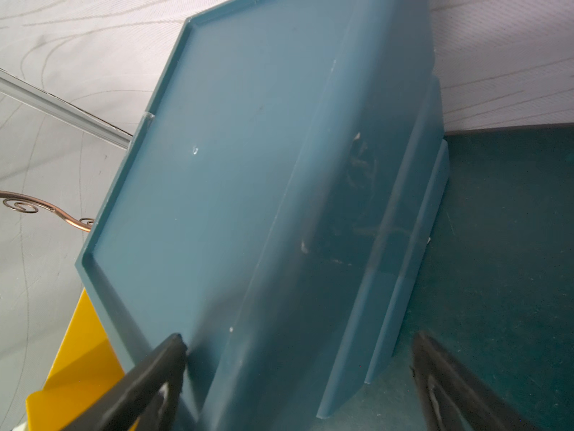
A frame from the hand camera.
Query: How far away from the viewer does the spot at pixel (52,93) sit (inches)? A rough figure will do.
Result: about 19 inches
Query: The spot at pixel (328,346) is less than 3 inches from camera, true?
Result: no
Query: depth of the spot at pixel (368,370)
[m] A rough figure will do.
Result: about 0.18 metres
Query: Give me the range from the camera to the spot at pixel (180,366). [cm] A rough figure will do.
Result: about 10 centimetres
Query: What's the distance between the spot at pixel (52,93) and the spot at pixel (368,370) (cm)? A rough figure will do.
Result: about 70 centimetres
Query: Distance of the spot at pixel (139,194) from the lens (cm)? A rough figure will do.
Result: about 17 centimetres
